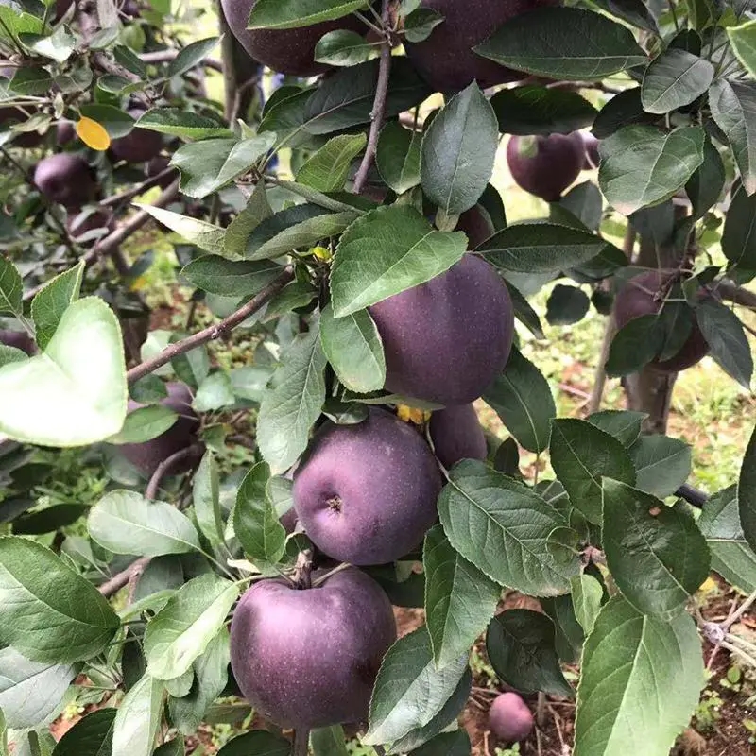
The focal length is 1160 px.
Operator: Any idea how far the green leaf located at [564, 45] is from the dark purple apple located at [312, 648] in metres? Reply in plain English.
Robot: Looks like 0.321 metres.
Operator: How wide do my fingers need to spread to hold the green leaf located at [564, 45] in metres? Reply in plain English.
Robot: Just about 0.035 metres.
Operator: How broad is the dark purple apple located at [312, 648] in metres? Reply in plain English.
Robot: It's about 0.084 metres across.
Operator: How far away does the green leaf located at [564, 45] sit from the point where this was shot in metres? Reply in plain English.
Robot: About 0.557 metres.
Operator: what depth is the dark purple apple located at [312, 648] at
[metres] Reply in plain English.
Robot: Estimated at 0.580 metres.
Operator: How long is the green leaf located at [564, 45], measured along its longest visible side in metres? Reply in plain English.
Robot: Maybe 0.079 metres.
